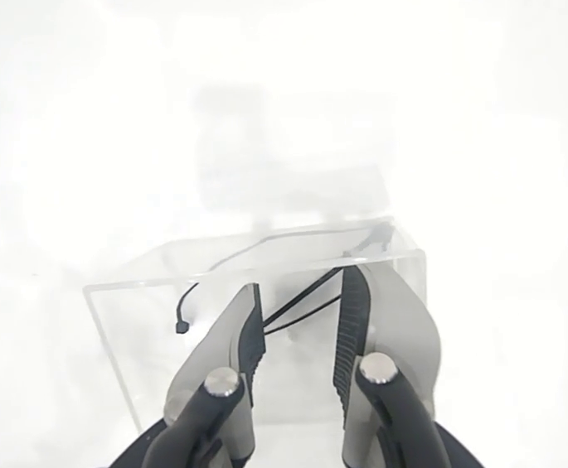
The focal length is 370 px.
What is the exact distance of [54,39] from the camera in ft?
0.429

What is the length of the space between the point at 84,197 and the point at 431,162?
12.4 centimetres

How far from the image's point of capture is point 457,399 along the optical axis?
0.464 feet

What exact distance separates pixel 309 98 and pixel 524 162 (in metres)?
0.071

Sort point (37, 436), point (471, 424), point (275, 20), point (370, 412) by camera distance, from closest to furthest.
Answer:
point (370, 412)
point (275, 20)
point (471, 424)
point (37, 436)

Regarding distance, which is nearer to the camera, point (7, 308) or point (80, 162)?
point (80, 162)

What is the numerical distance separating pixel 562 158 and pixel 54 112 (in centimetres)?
16.8

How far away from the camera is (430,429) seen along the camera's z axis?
6.9 cm

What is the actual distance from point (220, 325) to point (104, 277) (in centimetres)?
7.3

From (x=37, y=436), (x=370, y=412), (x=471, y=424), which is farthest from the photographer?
(x=37, y=436)

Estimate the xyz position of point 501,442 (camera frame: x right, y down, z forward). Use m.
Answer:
(0.093, 0.090, 0.143)

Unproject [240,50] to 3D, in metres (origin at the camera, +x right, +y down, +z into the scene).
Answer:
(-0.013, -0.055, 0.123)

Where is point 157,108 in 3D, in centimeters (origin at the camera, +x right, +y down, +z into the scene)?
(-4.2, -4.0, 13.1)

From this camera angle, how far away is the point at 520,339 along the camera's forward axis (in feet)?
0.433

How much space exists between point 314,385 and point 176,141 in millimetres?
109

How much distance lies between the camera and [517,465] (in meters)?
0.145

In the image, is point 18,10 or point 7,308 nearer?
point 18,10

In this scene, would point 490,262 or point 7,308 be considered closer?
point 490,262

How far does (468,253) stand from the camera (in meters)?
0.128

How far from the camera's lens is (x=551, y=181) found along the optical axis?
0.391ft

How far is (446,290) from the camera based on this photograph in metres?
0.132

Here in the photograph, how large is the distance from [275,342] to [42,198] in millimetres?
104

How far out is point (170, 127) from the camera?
0.132 meters
